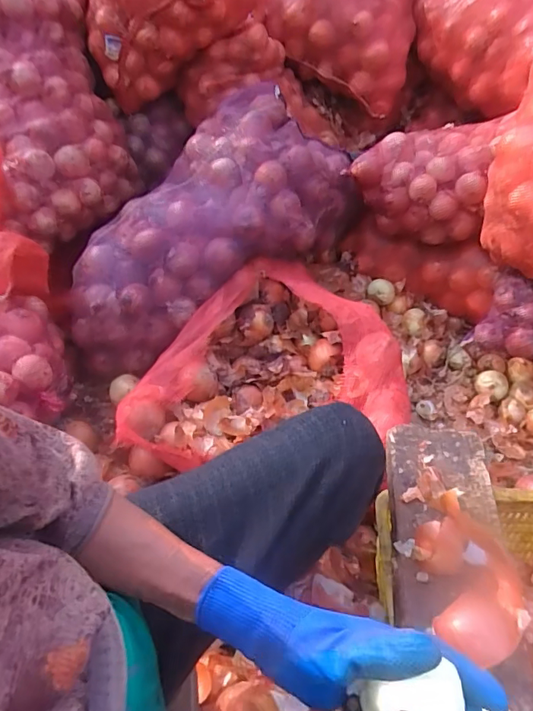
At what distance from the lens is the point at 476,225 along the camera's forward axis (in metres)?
1.10

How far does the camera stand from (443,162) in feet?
3.88

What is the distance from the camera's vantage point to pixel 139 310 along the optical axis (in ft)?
3.27

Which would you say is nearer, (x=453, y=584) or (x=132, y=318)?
(x=453, y=584)

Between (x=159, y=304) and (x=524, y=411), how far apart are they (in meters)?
0.83

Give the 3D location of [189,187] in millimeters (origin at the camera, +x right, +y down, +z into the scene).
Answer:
(-191, -418, 1174)

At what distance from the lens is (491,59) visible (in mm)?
1667

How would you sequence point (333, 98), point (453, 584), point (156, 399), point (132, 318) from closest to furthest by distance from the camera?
point (453, 584), point (156, 399), point (132, 318), point (333, 98)

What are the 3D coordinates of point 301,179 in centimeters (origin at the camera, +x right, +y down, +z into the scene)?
(8.5, -42.6, 114.4)

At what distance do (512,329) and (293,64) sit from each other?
5.156 ft

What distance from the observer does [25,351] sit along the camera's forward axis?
34.92 inches

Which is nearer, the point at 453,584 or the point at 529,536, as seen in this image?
the point at 453,584

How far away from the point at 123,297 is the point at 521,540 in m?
0.84

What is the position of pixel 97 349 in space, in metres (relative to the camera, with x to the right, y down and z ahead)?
(-0.375, -0.014, 1.051)

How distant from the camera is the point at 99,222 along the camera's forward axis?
1.20 m

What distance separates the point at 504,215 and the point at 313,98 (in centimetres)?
135.7

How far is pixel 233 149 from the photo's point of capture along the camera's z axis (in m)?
1.15

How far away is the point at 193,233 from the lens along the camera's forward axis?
100.9cm

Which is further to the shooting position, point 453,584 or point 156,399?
point 156,399

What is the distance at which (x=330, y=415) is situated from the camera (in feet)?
1.65

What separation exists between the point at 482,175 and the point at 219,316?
0.71 metres

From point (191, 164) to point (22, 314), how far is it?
1.843ft

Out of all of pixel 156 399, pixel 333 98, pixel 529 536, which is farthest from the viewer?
pixel 333 98
